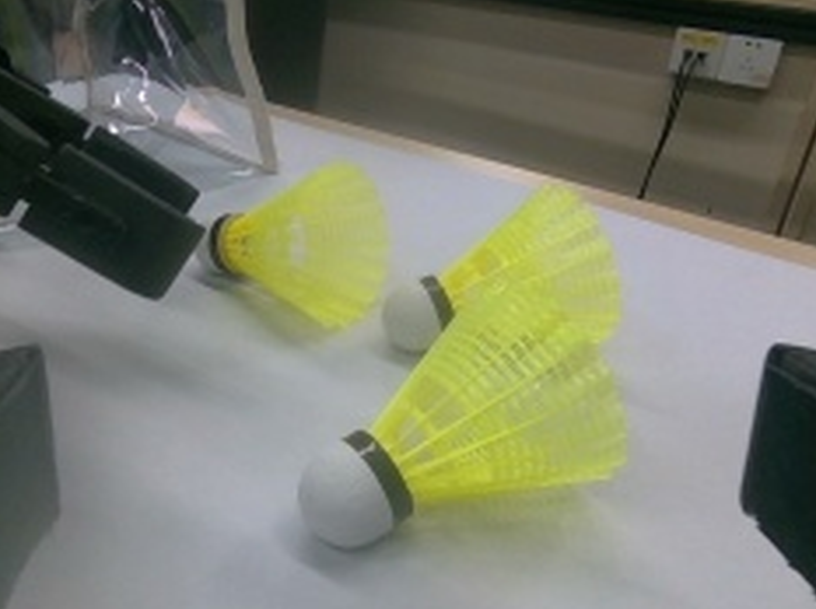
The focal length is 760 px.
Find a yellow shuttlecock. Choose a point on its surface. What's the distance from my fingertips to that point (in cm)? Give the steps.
Where the fingertips would meet: at (391, 368), depth: about 11.2 cm
Yellow shuttlecock: at (302, 246), depth: about 30.7 cm
Forward = object depth - fingertip depth = 30.7 - 11.2 = 19.5 cm
Right of the fingertips: about -2.0 cm
Down from the fingertips: about -3.8 cm
Distance = sqrt(forward^2 + right^2 + down^2) = sqrt(19.5^2 + (-2.0)^2 + (-3.8)^2) = 20.0 cm
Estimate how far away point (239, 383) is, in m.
0.27
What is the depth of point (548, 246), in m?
0.28
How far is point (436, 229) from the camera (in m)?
0.41
